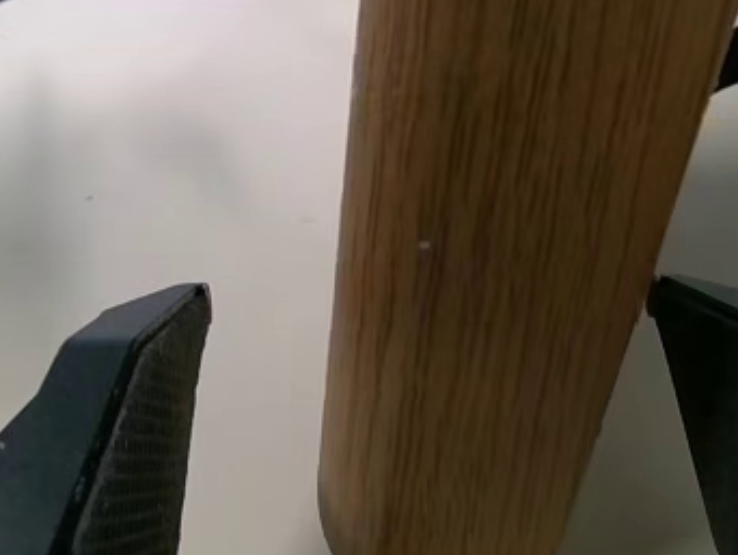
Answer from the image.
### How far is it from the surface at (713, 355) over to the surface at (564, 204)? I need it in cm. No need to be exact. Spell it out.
two centimetres

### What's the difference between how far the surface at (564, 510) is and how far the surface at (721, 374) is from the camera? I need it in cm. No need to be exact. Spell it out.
two centimetres

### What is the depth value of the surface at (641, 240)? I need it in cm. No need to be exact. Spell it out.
nine centimetres

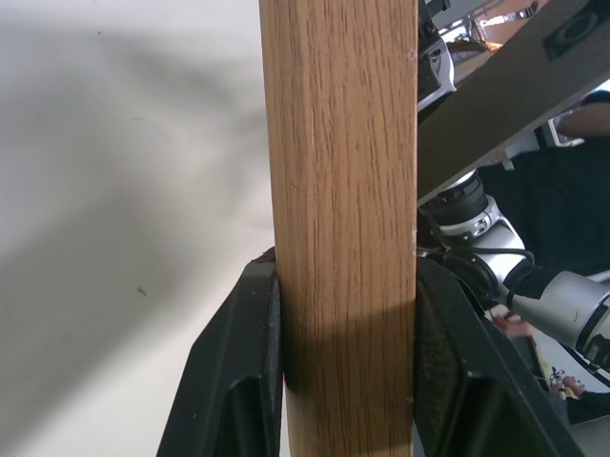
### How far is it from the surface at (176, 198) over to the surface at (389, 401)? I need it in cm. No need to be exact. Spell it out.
nineteen centimetres

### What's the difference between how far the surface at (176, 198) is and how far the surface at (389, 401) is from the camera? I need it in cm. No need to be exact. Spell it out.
fifteen centimetres

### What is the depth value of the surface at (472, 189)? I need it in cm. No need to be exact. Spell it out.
thirty-four centimetres

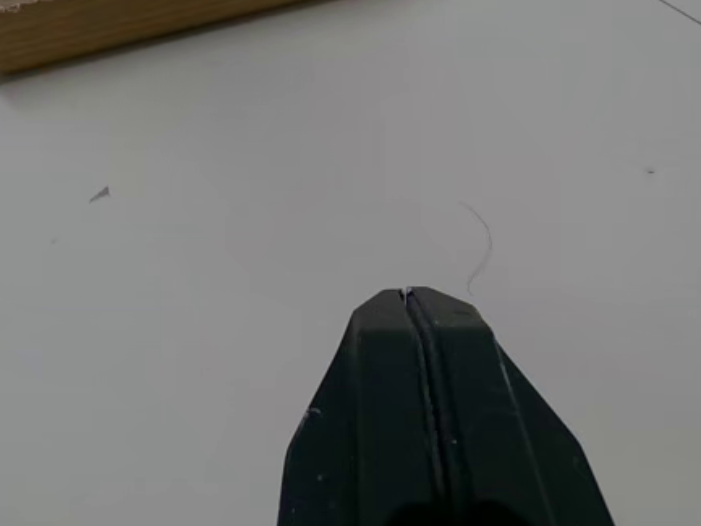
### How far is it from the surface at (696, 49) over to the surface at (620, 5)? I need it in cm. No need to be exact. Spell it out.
three centimetres

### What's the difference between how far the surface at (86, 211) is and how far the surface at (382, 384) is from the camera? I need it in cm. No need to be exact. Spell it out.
ten centimetres

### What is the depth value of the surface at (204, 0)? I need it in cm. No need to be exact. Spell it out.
twenty-one centimetres

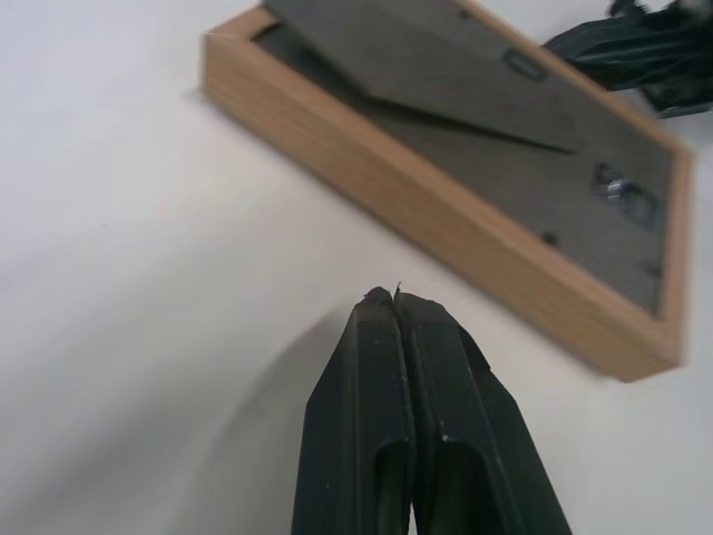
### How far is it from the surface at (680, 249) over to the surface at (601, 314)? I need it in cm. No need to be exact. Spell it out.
five centimetres

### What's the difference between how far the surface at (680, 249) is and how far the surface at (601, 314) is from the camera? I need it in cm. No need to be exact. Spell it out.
three centimetres

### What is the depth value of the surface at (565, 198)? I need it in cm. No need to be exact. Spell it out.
fourteen centimetres

